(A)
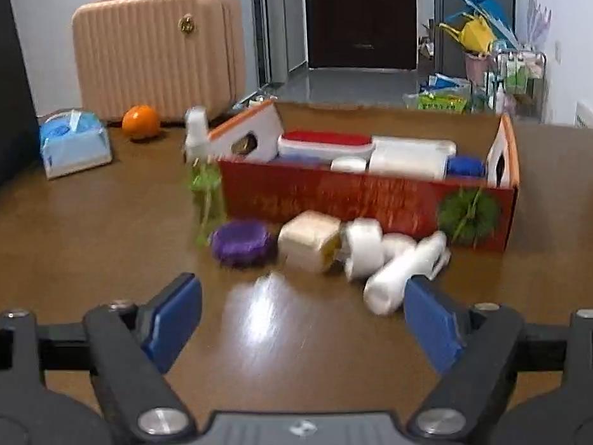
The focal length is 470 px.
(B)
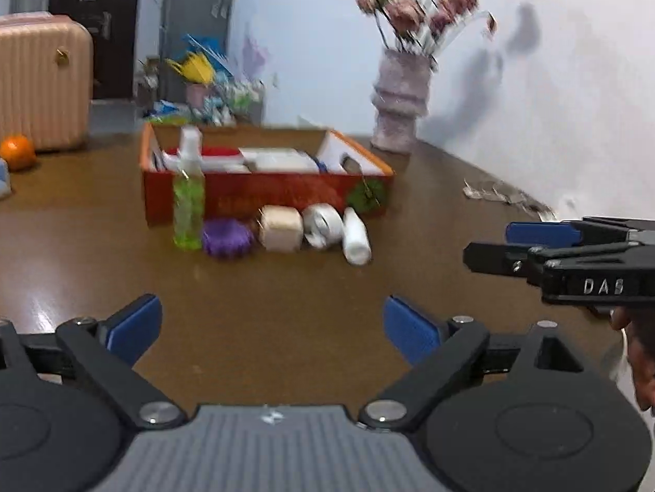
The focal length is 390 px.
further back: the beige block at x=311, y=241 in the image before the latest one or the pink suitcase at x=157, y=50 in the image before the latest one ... The pink suitcase.
